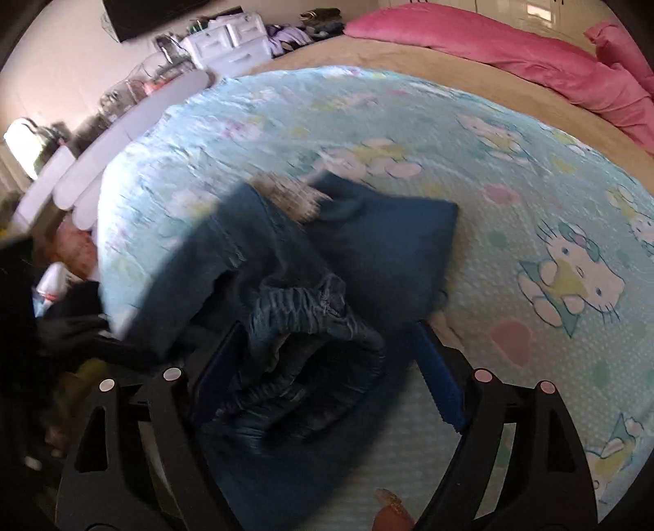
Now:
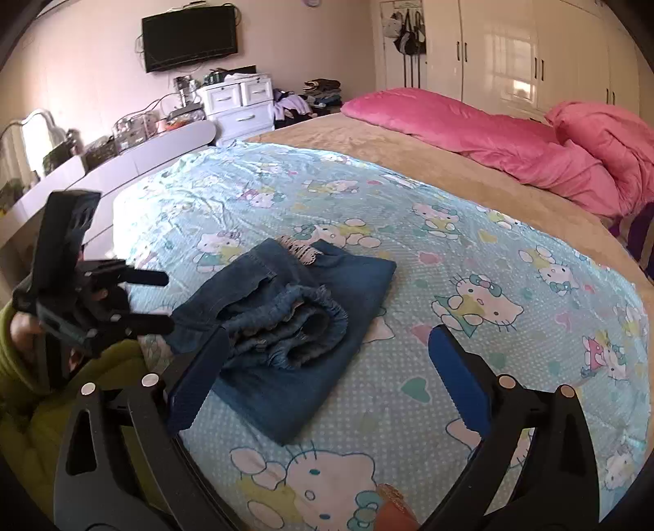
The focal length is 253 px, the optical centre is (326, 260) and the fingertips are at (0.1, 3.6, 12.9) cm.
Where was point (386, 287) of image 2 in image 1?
[445, 252]
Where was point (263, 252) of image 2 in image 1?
[231, 208]
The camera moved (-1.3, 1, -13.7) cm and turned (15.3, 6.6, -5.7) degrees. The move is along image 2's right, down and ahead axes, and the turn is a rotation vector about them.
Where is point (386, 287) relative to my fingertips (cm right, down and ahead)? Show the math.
In image 1: (445, 252)
Lens distortion: small
Corrected for the turn = (445, 252) rotated by (-15.3, -6.6, 5.7) degrees = (411, 330)
Shift in y = 330 - 287 = 43 px
Pixels from centre = 330 - 260 = 70 px
Depth = (focal length * move down - pixels from centre * move ahead) / shift = (253 * 1 - 70 * (-13.7)) / 43 = (253 - (-959)) / 43 = 1212 / 43 = 28.2 cm
Right of the camera ~ 6.8 cm
Down from the camera ~ 3.1 cm
Offset = (right, down, depth) - fingertips = (6.8, 3.1, 28.2) - (0.1, 3.6, 12.9) = (6.7, -0.5, 15.3) cm
Between the fingers? no
